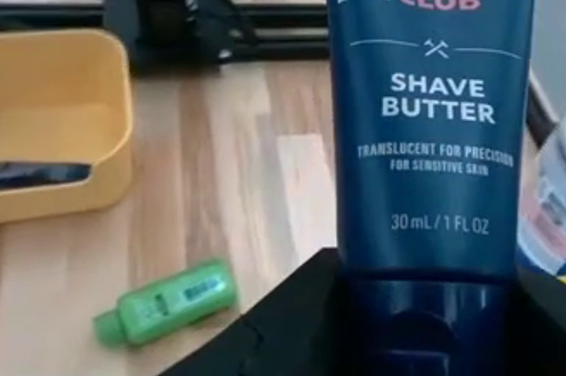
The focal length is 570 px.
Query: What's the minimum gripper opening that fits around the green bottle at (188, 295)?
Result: 3.7 centimetres
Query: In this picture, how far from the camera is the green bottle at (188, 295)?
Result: 40.6 centimetres
